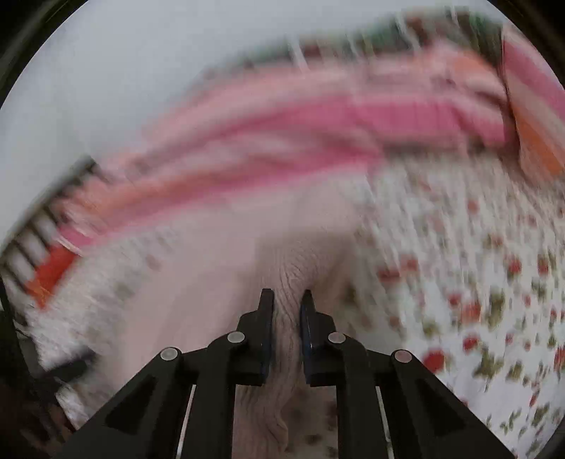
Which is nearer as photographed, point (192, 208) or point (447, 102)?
point (447, 102)

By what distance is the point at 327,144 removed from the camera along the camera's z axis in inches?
13.51

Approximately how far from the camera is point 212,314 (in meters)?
0.195

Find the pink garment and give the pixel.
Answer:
[290, 275]

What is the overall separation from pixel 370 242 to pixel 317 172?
0.605 ft

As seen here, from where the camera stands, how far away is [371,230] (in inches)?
8.94

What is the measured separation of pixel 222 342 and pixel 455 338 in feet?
0.476

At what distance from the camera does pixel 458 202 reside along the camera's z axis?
0.208m

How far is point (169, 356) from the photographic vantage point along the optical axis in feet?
0.215

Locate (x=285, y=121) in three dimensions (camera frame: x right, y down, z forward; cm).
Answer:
(-0.2, -20.0, 32.8)

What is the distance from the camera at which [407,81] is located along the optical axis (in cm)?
24.9

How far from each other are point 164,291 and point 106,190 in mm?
609

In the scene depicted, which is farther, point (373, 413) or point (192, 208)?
point (192, 208)

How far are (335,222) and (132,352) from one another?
0.947 feet

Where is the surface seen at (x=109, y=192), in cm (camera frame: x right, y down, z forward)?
(-59.5, -16.1, 54.0)

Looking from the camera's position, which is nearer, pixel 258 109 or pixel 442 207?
pixel 442 207

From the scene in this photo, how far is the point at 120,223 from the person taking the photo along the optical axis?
0.574 m

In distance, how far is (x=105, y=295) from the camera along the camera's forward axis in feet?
0.986
